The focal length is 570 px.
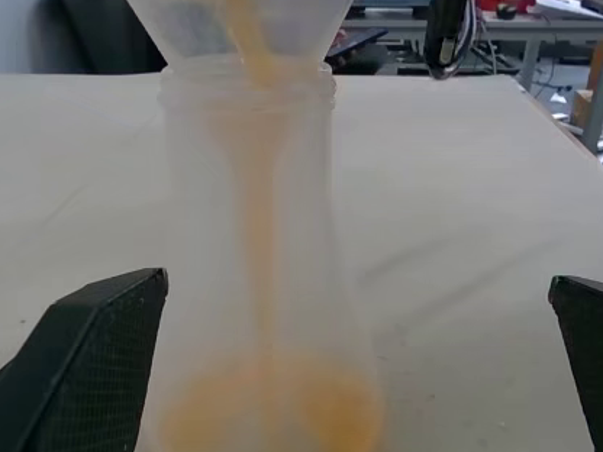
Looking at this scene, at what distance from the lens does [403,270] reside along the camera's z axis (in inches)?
11.78

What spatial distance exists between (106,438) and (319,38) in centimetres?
10.6

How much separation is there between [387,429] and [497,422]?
0.04m

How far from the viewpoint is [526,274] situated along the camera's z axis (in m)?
0.29

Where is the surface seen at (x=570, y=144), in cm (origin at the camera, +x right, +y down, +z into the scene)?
(22.8, -7.0, 48.2)

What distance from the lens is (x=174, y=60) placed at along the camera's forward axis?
0.14 m

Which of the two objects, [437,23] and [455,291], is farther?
[455,291]

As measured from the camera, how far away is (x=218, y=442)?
0.632ft

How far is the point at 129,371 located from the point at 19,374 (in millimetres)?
21

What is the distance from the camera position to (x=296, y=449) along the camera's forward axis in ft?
0.63

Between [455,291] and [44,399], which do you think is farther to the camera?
[455,291]

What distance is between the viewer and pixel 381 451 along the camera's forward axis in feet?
0.62

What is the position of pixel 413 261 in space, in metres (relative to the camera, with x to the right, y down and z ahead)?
(0.060, 0.019, 0.307)

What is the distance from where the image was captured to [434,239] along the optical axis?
1.081ft

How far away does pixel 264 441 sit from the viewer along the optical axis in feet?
0.64

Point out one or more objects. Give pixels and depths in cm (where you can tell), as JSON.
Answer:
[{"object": "bottle", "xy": [265, 297]}, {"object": "orange liquid", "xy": [268, 428], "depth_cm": 19.9}, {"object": "funnel", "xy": [238, 13]}]

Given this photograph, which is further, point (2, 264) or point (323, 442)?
point (2, 264)
